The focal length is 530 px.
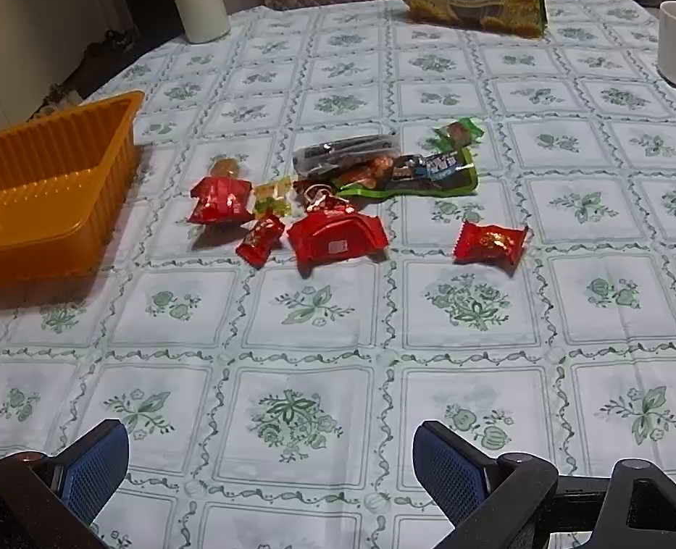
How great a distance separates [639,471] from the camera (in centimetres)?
8.1

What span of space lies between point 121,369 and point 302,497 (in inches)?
6.12

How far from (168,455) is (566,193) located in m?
0.342

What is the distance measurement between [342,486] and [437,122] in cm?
34.6

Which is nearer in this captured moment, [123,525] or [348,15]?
[123,525]

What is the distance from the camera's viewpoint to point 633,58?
0.551 meters

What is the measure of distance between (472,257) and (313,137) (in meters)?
0.208

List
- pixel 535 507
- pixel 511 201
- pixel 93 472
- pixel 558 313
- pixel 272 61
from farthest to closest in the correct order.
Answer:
1. pixel 272 61
2. pixel 511 201
3. pixel 558 313
4. pixel 93 472
5. pixel 535 507

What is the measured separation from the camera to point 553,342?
30.8 centimetres

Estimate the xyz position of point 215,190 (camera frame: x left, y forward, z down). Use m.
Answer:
(0.094, 0.410, -0.066)

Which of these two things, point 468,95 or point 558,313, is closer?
point 558,313

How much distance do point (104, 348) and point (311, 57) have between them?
0.443 metres

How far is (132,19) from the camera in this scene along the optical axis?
9.986 ft

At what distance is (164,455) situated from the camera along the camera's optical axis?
0.291 meters

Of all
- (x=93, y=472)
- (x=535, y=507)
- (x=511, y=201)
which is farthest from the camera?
(x=511, y=201)

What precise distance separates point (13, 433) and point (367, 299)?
0.259 m

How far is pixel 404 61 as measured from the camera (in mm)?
588

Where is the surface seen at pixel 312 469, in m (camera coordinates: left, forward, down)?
(0.012, 0.275, 0.103)

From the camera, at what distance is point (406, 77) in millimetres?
560

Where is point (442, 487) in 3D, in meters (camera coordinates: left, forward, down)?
(-0.024, 0.113, 0.047)

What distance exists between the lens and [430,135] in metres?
0.473

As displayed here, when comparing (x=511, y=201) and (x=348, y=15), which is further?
(x=348, y=15)

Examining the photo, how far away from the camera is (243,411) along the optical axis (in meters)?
0.307
